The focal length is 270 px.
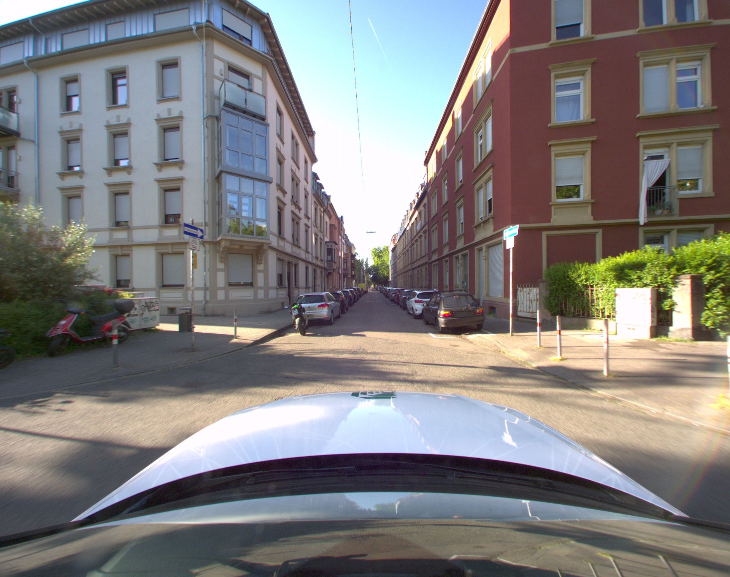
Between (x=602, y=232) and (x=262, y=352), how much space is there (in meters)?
13.3

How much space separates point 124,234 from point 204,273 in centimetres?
553

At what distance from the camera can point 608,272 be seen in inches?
326

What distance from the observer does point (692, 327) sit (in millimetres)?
6711

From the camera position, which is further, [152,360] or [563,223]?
[563,223]

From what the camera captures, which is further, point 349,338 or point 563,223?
point 563,223

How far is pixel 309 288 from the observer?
26.1 m

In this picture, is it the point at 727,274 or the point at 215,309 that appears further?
the point at 215,309

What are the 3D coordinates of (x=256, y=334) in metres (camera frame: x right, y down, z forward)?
(-3.78, 1.55, 9.12)

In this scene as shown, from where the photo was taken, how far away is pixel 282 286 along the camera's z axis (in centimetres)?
1822

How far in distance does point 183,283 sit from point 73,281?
617 cm

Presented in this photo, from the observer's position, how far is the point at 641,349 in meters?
6.23

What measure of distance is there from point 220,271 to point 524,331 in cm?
1415

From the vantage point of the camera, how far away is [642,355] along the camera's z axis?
586 cm

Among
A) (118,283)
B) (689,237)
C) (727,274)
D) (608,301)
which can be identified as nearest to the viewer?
(727,274)

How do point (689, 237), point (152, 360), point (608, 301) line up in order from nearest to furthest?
point (152, 360) → point (608, 301) → point (689, 237)

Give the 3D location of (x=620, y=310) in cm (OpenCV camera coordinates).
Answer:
(711, 66, 776)

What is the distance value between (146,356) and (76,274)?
4.18m

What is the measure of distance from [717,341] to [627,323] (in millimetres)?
1599

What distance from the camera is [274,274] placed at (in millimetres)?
16952

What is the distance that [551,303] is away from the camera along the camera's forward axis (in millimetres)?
9892

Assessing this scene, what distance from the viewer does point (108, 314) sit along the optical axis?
7.33m

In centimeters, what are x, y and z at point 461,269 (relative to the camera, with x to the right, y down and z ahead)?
(616, -117, 1837)
